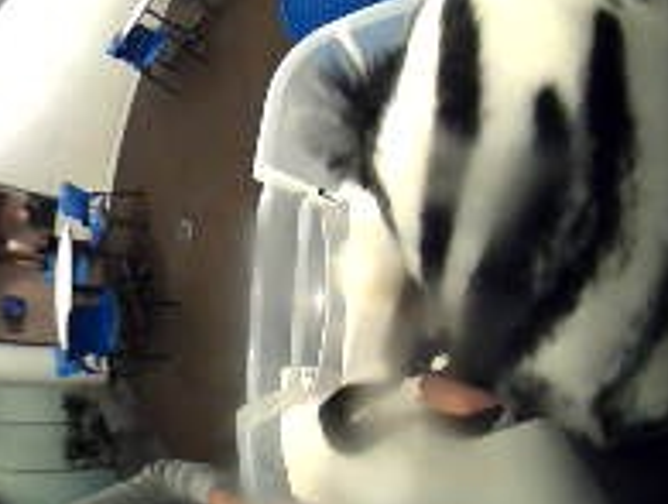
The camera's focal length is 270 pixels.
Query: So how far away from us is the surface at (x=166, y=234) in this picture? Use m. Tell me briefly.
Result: Seen from the camera, the surface at (x=166, y=234) lies at a depth of 1.801m.
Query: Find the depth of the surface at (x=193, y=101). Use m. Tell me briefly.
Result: From the lens, the surface at (x=193, y=101) is about 1.711m away.
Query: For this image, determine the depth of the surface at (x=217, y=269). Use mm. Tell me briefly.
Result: The range from the camera to the surface at (x=217, y=269) is 1520mm.
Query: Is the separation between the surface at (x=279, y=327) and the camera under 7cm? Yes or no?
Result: no
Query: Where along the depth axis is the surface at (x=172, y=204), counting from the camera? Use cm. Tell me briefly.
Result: The range from the camera to the surface at (x=172, y=204) is 176.6cm.
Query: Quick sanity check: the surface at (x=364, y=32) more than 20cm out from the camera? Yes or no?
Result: no
